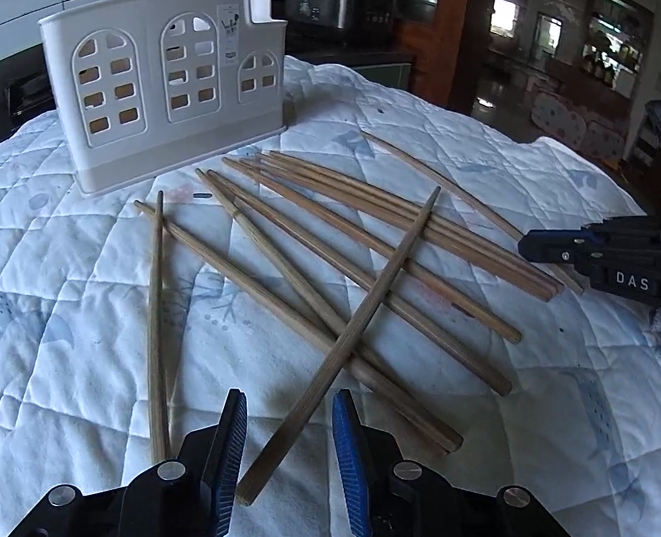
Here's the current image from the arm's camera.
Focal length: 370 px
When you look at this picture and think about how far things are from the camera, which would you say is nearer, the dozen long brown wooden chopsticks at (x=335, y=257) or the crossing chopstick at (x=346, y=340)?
Looking at the dozen long brown wooden chopsticks at (x=335, y=257) and the crossing chopstick at (x=346, y=340), what sits nearer the lens is the crossing chopstick.
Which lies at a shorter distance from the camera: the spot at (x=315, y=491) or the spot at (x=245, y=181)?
Comparing how far the spot at (x=315, y=491) and the spot at (x=245, y=181) are from the camera, the nearer is the spot at (x=315, y=491).
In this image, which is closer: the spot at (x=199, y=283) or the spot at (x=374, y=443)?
In the comparison between the spot at (x=199, y=283) and the spot at (x=374, y=443), the closer to the camera is the spot at (x=374, y=443).
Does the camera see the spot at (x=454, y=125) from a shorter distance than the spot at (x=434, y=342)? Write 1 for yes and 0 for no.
0
